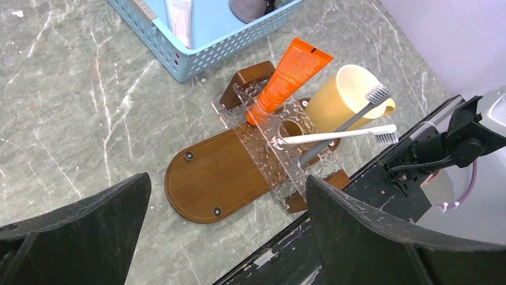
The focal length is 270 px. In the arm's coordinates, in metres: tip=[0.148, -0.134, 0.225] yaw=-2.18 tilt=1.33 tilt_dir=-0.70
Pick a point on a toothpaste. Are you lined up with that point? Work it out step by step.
Toothpaste: at (182, 30)
Spot straight below the gripper: (169, 229)
Gap right in the image ≈ -0.019 m (as if seen from straight overhead; perspective puts the point's pixel right of the landing spot)
Gap up in the image ≈ 0.283 m
Image right, in the arm's axes = (cos(yaw), sin(yaw)) = (cos(-2.18), sin(-2.18)) = (-0.572, -0.820)
Image up, in the arm's axes = (-sin(yaw), cos(yaw)) = (0.820, -0.572)
Move = gap right × image right + gap up × image up = -0.019 × (-0.572, -0.820) + 0.283 × (0.820, -0.572) = (0.243, -0.146) m
New position = tip + move = (0.148, -0.134) + (0.243, -0.146) = (0.391, -0.280) m
Length of the move = √(0.243² + (-0.146)²) = 0.283 m
Lined up (within 0.02 m)? 0.283 ≥ 0.02, so no
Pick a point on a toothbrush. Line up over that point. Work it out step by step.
Toothbrush: at (379, 94)
Spot straight below the gripper: (169, 229)
Gap right in the image ≈ 0.151 m
Gap up in the image ≈ 0.105 m
Image right, in the arm's axes = (cos(yaw), sin(yaw)) = (cos(-2.18), sin(-2.18)) = (-0.572, -0.820)
Image up, in the arm's axes = (-sin(yaw), cos(yaw)) = (0.820, -0.572)
Move = gap right × image right + gap up × image up = 0.151 × (-0.572, -0.820) + 0.105 × (0.820, -0.572) = (0.000, -0.184) m
New position = tip + move = (0.148, -0.134) + (0.000, -0.184) = (0.148, -0.318) m
Length of the move = √(0.000² + (-0.184)²) = 0.184 m
Lined up before moving (within 0.02 m)? 0.184 ≥ 0.02, so no
